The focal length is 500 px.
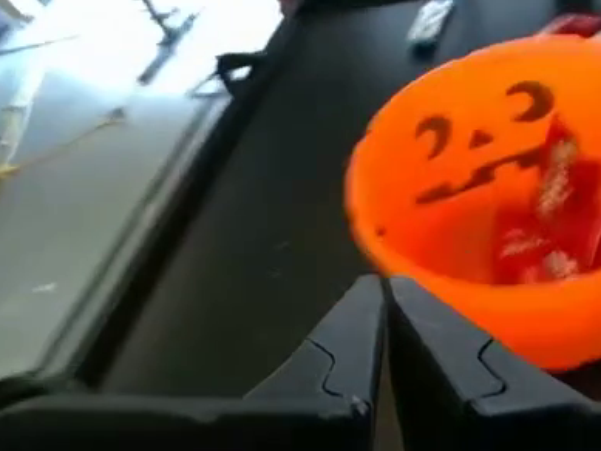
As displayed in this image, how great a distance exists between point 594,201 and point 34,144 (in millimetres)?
3216

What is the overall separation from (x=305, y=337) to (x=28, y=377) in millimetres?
189

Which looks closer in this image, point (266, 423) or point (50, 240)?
point (266, 423)

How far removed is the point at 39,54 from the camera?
3857 mm

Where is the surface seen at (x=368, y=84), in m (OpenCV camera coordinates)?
(0.078, -0.161, 0.564)

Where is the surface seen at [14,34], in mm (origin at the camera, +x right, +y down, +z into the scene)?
(-2367, -1583, 4181)

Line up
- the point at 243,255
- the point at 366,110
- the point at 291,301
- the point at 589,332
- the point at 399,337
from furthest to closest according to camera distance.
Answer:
the point at 366,110
the point at 243,255
the point at 291,301
the point at 589,332
the point at 399,337

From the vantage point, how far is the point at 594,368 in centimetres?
29.6

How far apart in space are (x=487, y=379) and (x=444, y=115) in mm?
291

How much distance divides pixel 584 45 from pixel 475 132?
0.087 meters

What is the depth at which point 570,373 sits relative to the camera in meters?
0.299

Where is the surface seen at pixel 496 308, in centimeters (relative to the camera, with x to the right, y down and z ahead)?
(8.8, 3.7, 22.1)

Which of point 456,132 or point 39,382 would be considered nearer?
point 39,382

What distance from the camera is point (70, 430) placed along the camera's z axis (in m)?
0.035

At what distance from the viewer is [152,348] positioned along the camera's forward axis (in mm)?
457

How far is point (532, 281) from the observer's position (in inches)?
12.11

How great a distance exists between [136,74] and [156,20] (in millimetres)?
335

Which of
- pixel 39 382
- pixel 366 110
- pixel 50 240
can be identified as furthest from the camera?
pixel 50 240

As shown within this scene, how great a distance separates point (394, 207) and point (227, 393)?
19.7 centimetres

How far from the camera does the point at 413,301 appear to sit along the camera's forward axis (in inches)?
3.48

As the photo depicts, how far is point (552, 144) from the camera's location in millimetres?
323

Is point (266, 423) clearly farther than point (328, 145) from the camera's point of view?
No

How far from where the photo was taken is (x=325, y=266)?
0.431m
